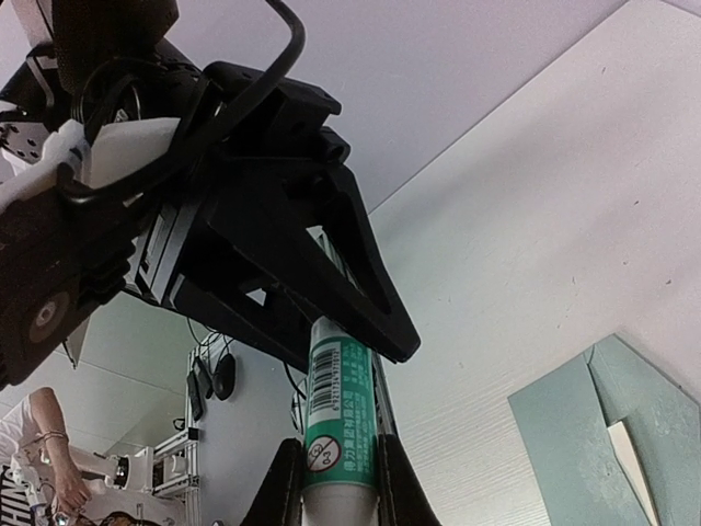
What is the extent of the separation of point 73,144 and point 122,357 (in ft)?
5.661

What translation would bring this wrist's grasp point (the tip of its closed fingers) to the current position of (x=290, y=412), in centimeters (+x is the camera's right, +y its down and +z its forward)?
(-8.6, 19.5, 49.6)

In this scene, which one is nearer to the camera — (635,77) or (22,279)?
(22,279)

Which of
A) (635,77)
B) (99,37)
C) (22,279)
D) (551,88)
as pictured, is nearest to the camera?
(22,279)

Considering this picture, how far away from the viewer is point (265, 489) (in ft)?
0.224

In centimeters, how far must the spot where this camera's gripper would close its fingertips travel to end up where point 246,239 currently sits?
6.7

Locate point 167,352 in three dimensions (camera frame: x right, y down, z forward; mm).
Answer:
(-777, 391, 1514)

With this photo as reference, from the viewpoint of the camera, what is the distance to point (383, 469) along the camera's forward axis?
7.6cm

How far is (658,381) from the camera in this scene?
24.8cm

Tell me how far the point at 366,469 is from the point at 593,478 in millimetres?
326

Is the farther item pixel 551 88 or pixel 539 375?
pixel 551 88

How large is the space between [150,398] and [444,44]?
196.9cm

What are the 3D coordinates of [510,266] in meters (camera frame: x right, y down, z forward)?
(0.203, 0.004, 0.425)

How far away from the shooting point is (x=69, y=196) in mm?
70

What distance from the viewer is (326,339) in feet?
0.371

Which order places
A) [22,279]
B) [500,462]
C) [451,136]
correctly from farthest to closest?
[451,136] > [500,462] > [22,279]

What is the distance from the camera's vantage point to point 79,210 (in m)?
0.073

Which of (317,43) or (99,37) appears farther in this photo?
(317,43)

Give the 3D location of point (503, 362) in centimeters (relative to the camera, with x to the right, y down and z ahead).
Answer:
(17.8, 10.9, 38.4)

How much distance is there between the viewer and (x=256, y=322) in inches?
5.06

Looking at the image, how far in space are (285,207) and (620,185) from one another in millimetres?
420

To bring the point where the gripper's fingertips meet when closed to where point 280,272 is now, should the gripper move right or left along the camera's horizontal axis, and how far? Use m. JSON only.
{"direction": "left", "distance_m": 0.018}

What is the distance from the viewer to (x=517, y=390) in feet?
1.170

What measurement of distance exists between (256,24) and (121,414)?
2.089 m

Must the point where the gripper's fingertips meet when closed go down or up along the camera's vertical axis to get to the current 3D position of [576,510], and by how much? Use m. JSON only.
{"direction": "down", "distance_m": 0.177}

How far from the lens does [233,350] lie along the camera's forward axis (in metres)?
0.812

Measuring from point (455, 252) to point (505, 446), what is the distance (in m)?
0.263
